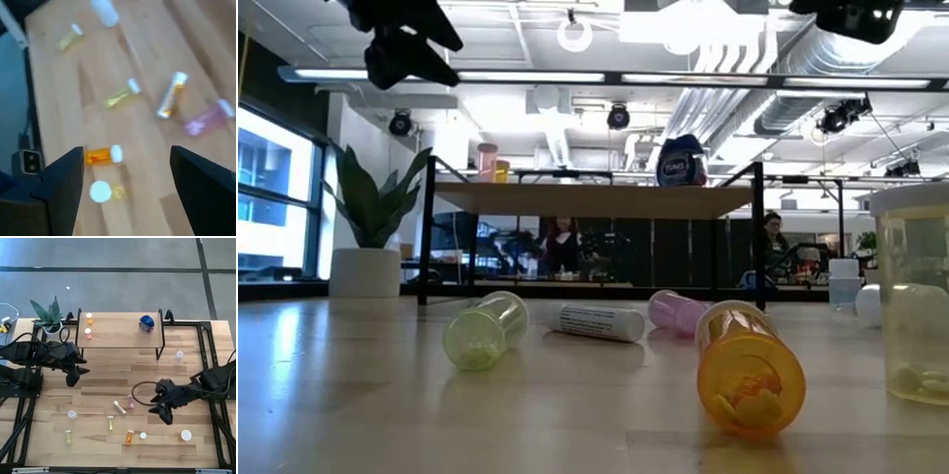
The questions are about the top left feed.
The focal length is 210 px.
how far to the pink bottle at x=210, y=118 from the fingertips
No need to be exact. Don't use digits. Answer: twenty-three centimetres
